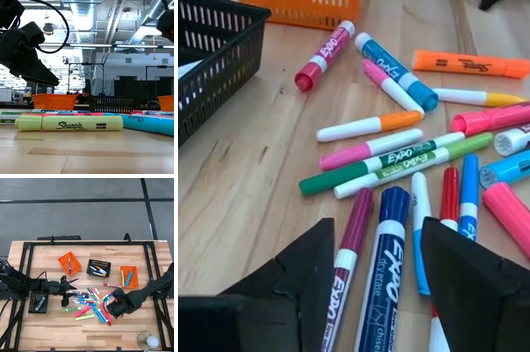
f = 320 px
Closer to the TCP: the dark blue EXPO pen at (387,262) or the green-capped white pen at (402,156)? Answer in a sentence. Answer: The dark blue EXPO pen, it's closer.
